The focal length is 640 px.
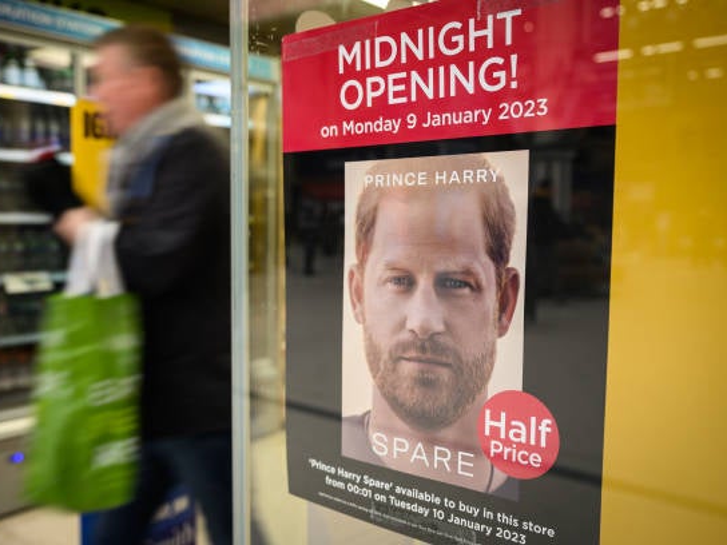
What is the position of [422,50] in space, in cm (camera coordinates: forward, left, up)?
(117, -11, 41)

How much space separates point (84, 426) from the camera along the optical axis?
1526 mm

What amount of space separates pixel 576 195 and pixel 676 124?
171 mm

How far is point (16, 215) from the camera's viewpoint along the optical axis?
11.5 feet

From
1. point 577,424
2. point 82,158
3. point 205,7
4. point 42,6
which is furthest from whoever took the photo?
point 205,7

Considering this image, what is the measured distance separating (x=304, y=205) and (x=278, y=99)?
0.82 feet

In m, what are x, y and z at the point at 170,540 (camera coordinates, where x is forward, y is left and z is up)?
(2.07, 0.63, -0.87)

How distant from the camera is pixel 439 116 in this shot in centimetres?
117

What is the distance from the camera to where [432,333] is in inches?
47.8

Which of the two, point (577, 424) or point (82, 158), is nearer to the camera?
point (577, 424)

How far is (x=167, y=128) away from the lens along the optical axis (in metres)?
1.63

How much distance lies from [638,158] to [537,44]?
9.8 inches

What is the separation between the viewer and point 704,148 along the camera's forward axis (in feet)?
3.00

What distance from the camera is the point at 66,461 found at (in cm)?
153

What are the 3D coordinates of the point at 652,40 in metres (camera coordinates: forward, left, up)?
(0.95, -0.42, 0.34)

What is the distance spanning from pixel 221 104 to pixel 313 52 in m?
3.47

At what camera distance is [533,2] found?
1047mm

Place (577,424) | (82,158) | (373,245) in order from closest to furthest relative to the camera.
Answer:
(577,424) < (373,245) < (82,158)

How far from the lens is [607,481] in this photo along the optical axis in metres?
1.05

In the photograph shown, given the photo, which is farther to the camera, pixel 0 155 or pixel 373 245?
pixel 0 155

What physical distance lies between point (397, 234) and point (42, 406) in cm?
99

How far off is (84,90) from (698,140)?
11.7 ft

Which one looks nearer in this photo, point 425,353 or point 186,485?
point 425,353
